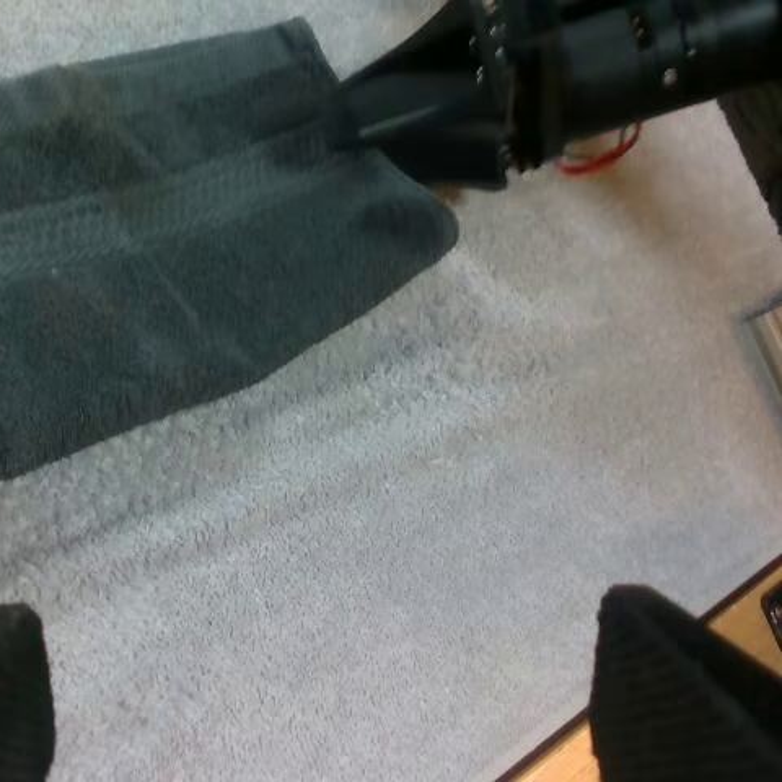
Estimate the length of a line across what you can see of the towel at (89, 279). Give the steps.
Real span ≈ 14.5 cm
Edges: (0, 81), (153, 420)
Span in the image = √((153 - 0)² + (420 - 81)²) = 372 px
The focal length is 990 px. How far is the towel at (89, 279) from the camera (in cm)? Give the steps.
Depth = focal length · real span / span in the image = 990 · 14.5 / 372 = 38.6 cm
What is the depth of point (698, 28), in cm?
36.7
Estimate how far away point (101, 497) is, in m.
0.36
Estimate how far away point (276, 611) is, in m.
0.38
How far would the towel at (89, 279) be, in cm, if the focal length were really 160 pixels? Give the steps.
Depth = focal length · real span / span in the image = 160 · 14.5 / 372 = 6.2 cm
